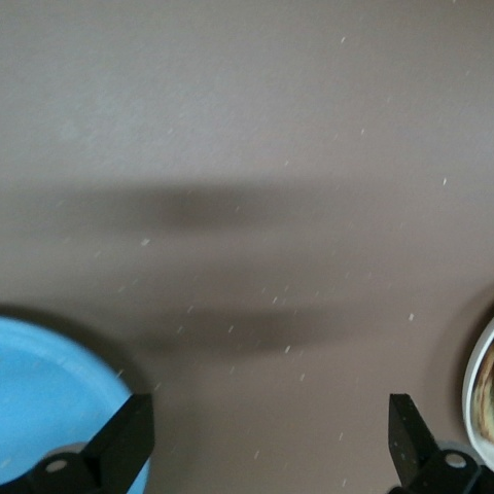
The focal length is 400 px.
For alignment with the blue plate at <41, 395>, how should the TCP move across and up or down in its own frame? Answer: 149 mm left, then 34 mm down.
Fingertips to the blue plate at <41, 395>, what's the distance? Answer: 171 mm.
